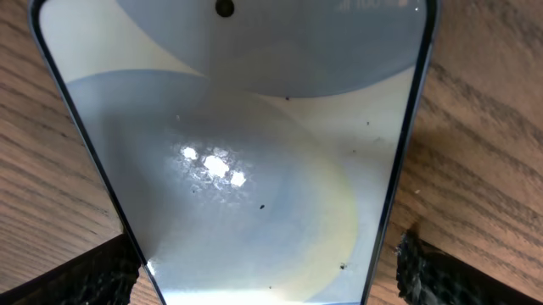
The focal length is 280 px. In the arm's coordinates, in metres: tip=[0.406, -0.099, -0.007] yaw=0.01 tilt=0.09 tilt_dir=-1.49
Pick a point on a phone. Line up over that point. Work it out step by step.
Phone: pixel (242, 98)
Where the gripper would land: (269, 250)
Error right in the picture ≈ -0.007 m
Error up in the picture ≈ 0.055 m
Picture right, in the arm's axes = (cos(yaw), sin(yaw)) = (cos(0.01), sin(0.01)) = (1.000, 0.010)
Picture up, in the arm's axes = (-sin(yaw), cos(yaw)) = (-0.010, 1.000)
Move = error right * picture right + error up * picture up = -0.007 * (1.000, 0.010) + 0.055 * (-0.010, 1.000) = (-0.008, 0.055) m
New position = tip + move = (0.406, -0.099) + (-0.008, 0.055) = (0.398, -0.044) m
Distance to move = sqrt((-0.008)^2 + 0.055^2) = 0.056 m
Lined up to begin with (within 0.02 m)? 0.056 >= 0.02, so no
